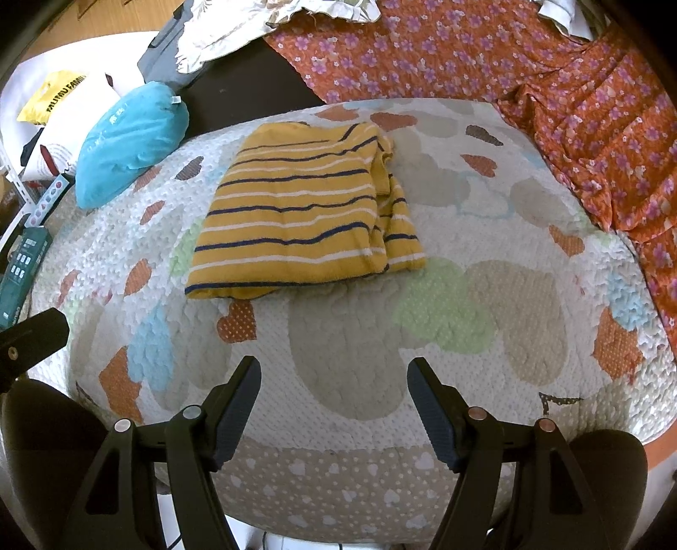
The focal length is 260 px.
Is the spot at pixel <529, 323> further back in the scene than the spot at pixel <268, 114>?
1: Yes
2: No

2

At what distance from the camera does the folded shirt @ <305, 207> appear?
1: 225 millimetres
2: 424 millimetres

1

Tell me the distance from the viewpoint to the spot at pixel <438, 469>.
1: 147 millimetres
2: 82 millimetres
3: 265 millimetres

1

